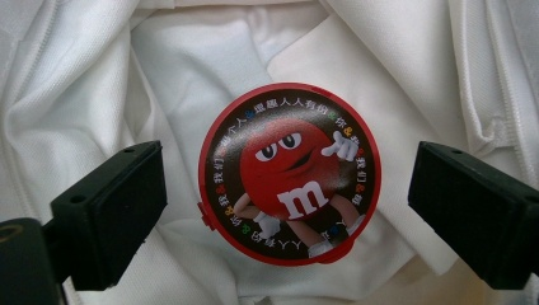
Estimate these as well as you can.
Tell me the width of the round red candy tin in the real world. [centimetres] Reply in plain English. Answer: It's about 6.3cm across.
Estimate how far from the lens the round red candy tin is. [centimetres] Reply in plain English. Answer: Its depth is about 9.4cm.
